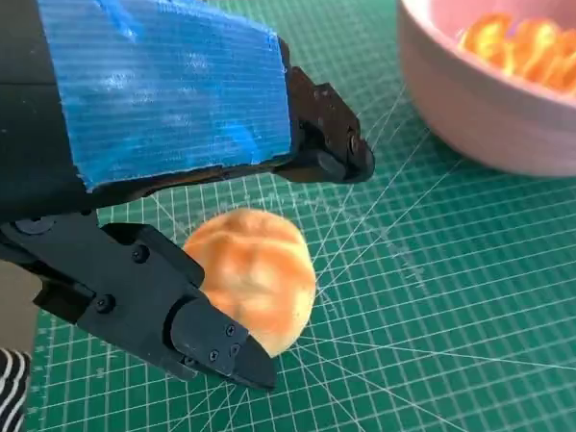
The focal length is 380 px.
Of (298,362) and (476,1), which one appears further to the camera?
(476,1)

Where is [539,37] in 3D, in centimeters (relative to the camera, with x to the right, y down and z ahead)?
(16.6, -11.8, 24.4)

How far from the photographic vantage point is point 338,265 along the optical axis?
22.0 centimetres

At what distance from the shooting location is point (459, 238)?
22.8 cm

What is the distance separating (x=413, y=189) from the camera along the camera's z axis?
0.249 metres

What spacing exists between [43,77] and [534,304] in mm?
238

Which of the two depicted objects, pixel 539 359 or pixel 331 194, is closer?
pixel 539 359

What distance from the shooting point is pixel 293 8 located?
37.3 centimetres

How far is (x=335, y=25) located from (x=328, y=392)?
1.045ft

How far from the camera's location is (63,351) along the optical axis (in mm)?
194

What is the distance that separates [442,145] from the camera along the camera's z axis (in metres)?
0.269

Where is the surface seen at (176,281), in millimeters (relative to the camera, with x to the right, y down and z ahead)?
(-26, 15, 89)

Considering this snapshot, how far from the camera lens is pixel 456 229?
0.231m

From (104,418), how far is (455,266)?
0.654 ft

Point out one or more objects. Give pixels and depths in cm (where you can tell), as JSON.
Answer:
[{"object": "bowl", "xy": [485, 116], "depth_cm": 18.7}, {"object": "roll", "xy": [255, 271]}]

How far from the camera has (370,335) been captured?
0.197m

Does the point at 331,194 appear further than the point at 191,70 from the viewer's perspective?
Yes

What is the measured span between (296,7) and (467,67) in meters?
0.256
